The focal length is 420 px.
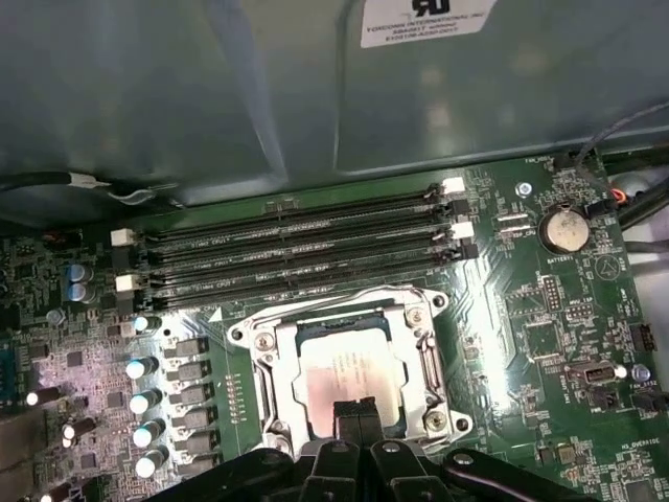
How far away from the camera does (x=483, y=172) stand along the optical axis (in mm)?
204

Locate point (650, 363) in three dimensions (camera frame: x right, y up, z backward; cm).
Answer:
(14.9, -5.1, -19.2)

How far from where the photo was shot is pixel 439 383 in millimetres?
184

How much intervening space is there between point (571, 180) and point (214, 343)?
0.190 meters

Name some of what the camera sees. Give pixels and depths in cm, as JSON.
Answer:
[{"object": "cpu cover", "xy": [274, 361], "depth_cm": 18.6}]

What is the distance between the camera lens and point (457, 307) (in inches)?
7.65

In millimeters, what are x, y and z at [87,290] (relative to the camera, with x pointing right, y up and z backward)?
(-110, -16, -185)

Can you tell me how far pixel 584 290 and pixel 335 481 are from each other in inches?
6.49

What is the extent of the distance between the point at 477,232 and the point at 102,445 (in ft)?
0.647

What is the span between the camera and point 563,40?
4.42 inches

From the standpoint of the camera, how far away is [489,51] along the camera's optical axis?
0.112 meters

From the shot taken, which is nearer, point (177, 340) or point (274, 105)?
point (274, 105)

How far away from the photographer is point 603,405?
18.9cm

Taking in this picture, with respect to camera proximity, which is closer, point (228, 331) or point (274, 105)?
point (274, 105)

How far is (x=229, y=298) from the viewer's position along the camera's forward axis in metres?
0.192

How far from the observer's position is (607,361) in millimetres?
183

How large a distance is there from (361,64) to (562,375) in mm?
168

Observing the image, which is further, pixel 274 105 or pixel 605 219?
pixel 605 219
